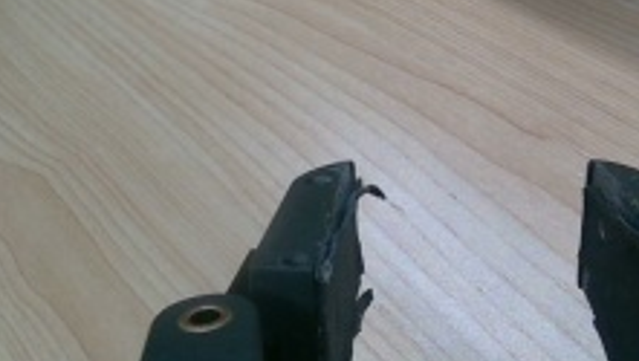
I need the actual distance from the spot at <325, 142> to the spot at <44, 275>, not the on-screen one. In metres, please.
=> 0.096 m
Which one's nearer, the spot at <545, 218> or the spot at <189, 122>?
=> The spot at <545, 218>
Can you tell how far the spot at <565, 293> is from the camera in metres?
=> 0.158 m
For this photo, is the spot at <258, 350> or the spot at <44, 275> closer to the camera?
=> The spot at <258, 350>
